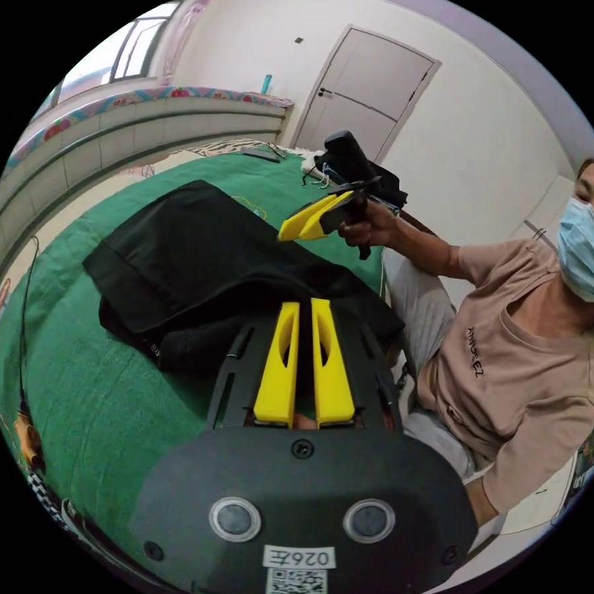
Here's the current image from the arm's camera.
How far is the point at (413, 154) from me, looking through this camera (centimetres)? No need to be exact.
176 centimetres.
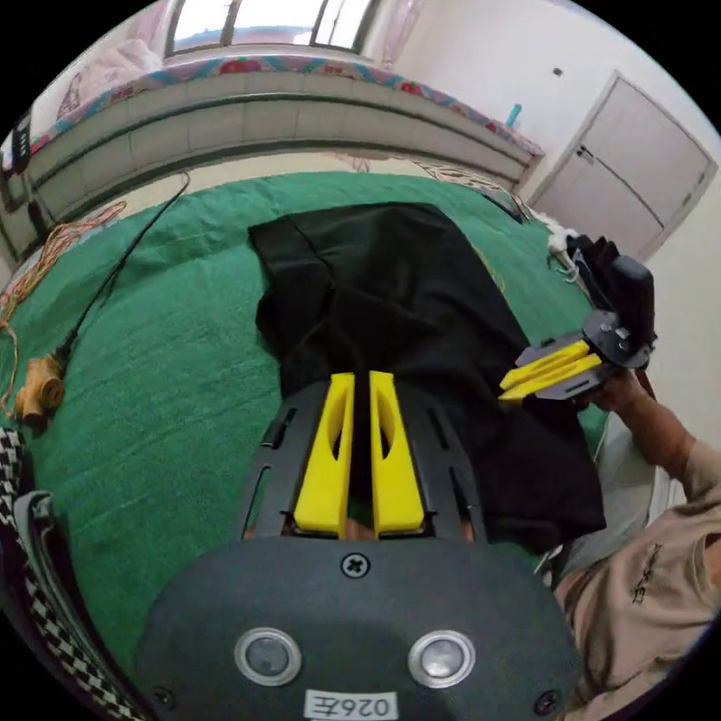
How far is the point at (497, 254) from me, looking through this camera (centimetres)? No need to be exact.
52 centimetres.
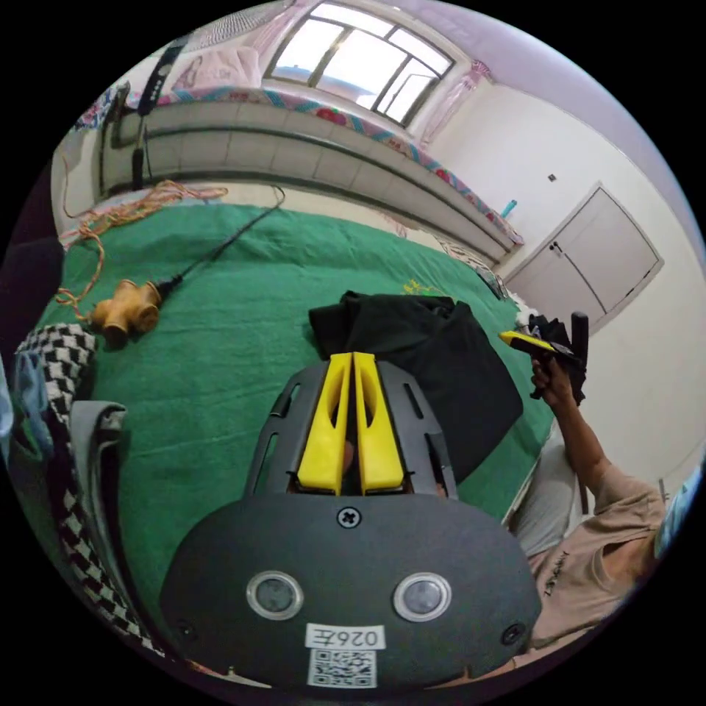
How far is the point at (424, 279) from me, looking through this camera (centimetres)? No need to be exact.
59 centimetres.
